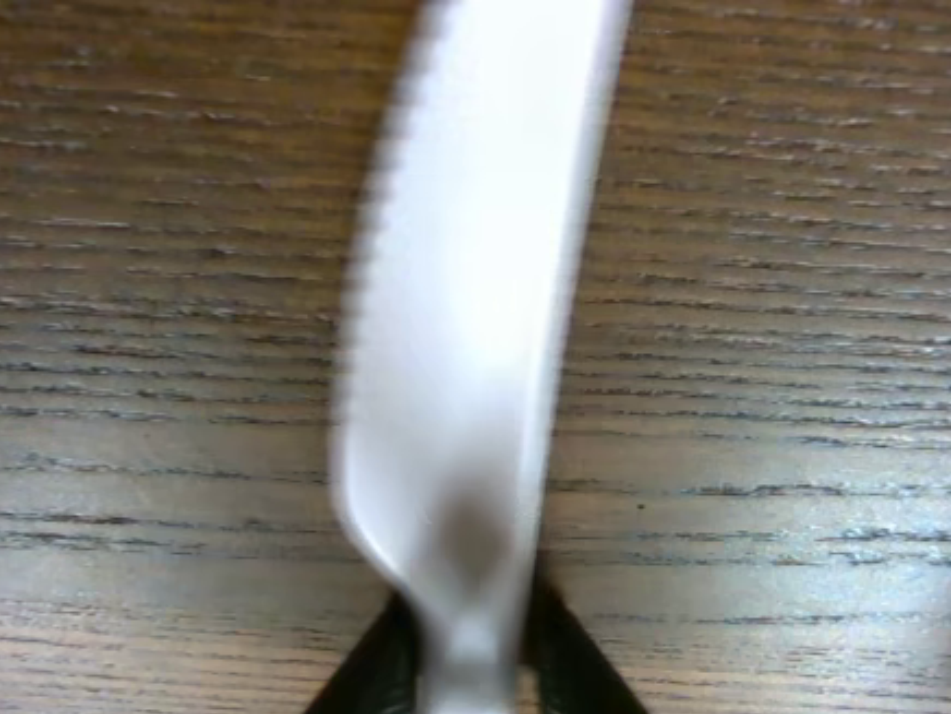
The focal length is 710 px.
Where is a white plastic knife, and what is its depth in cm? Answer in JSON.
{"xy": [472, 228], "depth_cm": 7.4}
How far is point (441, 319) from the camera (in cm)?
7.8
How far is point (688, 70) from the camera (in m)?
0.068
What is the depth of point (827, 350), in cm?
8.1
